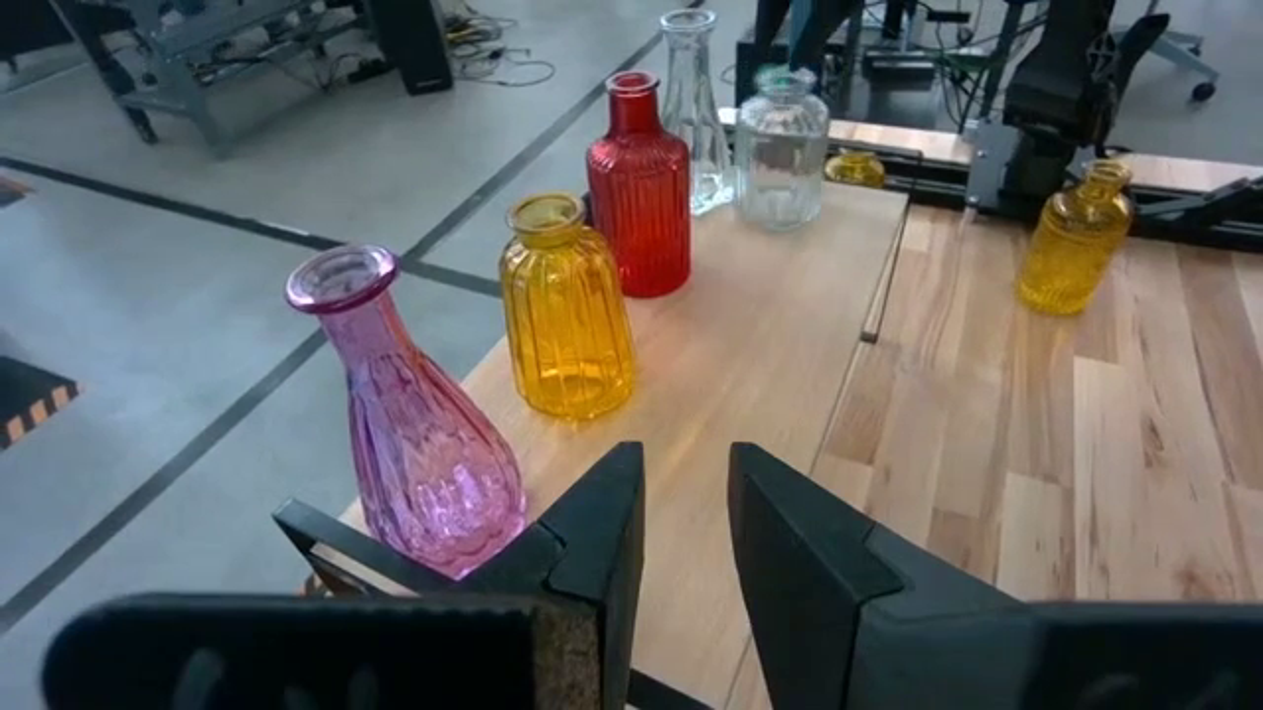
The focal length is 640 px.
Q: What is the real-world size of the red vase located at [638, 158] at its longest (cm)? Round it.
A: approx. 13 centimetres
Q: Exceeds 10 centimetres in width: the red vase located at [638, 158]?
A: no
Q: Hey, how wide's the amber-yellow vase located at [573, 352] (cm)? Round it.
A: approx. 6 centimetres
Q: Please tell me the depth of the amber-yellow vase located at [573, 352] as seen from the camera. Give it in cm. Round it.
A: approx. 31 centimetres
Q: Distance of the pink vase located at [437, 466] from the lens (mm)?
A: approx. 242 millimetres
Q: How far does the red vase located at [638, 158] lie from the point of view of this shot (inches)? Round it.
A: approx. 14 inches
